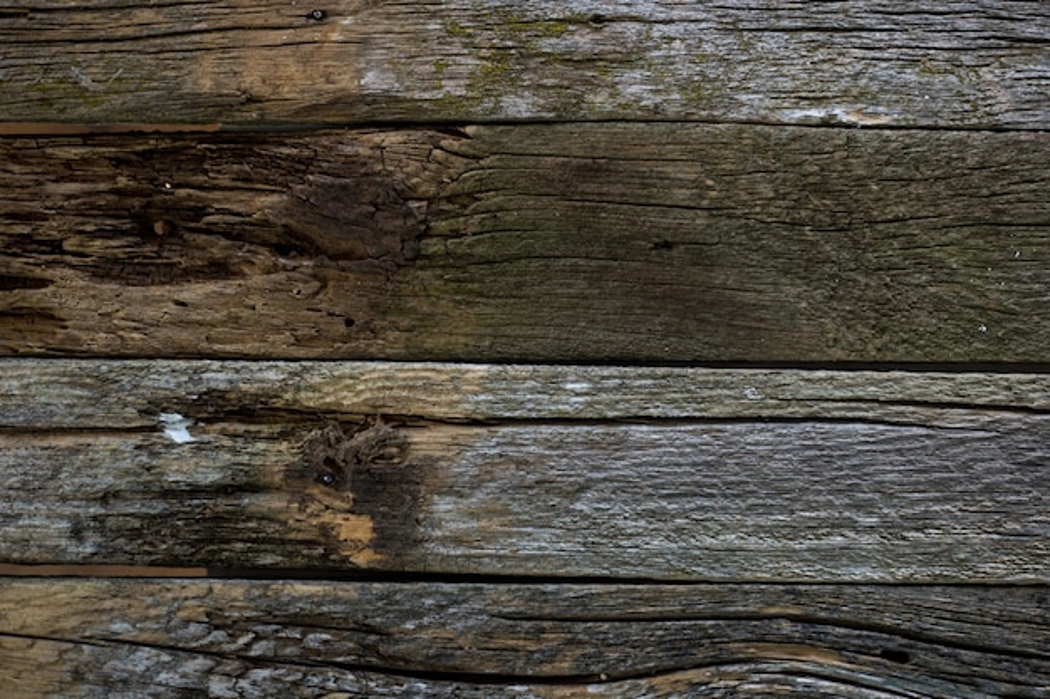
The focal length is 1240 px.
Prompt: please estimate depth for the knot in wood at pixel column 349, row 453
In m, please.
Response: ~0.820m.

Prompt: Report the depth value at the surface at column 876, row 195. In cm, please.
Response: ~81.0cm.

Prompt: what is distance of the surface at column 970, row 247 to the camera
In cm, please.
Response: ~81.0cm.

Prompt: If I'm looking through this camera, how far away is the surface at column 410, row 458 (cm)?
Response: ~82.1cm.

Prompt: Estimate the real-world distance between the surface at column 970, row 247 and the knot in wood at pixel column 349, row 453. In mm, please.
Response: ~427mm.

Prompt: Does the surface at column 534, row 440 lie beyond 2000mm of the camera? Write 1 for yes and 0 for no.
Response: 0

